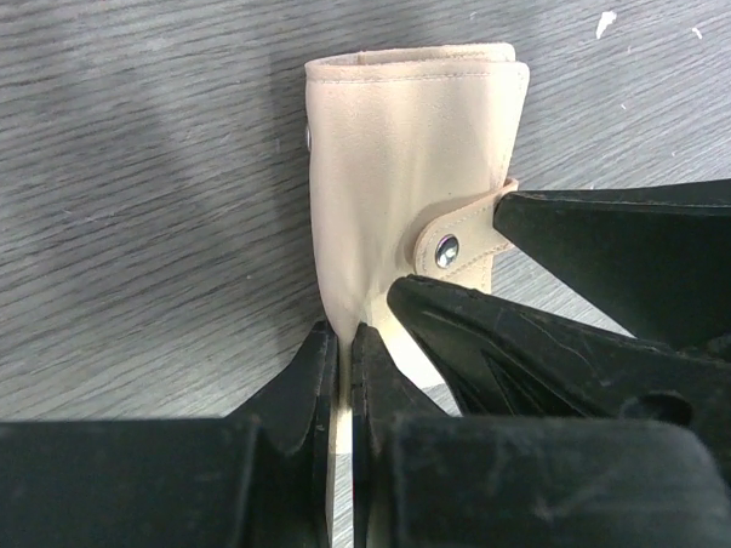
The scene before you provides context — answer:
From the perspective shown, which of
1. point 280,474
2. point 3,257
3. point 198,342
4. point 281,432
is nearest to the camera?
point 280,474

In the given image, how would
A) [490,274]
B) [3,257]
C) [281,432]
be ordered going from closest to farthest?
[281,432], [3,257], [490,274]

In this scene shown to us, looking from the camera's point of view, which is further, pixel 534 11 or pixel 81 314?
pixel 534 11

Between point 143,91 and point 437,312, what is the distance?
0.079 m

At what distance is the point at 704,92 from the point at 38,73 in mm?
261

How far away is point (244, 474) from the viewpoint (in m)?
0.041

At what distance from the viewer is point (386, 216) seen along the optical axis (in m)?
0.140

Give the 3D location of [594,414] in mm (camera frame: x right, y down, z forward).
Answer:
(36, 22, 83)

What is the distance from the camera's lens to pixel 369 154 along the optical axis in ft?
0.424

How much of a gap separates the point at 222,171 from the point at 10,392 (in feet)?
0.220

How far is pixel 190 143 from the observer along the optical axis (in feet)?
0.372

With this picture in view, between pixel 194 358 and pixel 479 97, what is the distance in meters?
0.103

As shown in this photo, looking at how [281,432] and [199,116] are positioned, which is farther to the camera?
[199,116]

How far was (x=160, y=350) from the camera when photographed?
0.129m

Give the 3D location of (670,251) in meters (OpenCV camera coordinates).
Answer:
(0.072, -0.005, 0.126)

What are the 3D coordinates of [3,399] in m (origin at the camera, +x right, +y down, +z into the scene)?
(-0.079, 0.027, 0.111)

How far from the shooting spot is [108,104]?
0.101 meters

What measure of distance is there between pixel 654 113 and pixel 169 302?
0.675ft

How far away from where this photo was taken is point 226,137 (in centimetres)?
11.8

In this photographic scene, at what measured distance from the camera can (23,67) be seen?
0.091m

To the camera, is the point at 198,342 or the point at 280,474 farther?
the point at 198,342

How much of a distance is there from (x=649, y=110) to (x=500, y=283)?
0.098 meters

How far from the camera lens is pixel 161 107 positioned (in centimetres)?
10.7
